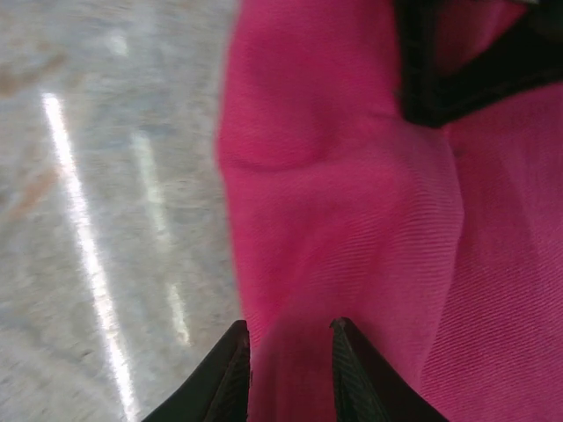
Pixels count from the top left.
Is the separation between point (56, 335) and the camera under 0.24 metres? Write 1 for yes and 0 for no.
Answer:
1
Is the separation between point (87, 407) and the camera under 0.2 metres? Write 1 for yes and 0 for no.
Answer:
1
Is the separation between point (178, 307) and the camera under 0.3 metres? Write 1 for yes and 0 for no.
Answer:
1
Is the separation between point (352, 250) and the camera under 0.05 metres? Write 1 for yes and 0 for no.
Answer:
0
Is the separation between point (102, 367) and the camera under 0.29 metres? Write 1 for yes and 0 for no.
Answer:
1
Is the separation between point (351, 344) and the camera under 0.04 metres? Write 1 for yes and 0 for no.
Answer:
0
